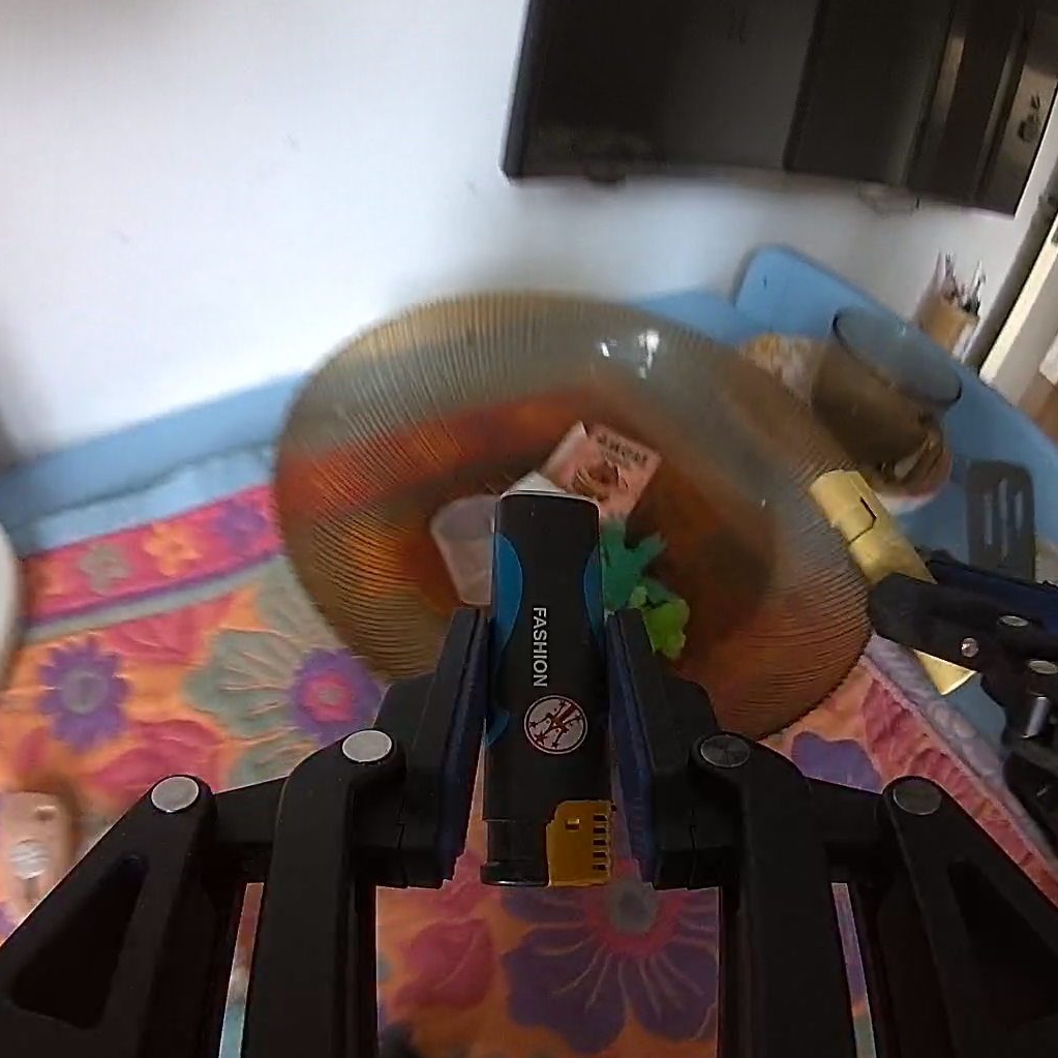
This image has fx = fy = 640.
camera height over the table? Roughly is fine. It's 244 millimetres up.
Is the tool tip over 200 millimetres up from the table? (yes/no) No.
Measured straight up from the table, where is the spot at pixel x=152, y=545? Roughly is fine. Its height is 0 millimetres.
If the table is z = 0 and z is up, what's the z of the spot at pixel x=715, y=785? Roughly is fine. Its height is 170 millimetres.
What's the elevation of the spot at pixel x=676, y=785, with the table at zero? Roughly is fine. Its height is 167 millimetres.
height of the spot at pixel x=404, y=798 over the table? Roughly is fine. Its height is 162 millimetres.
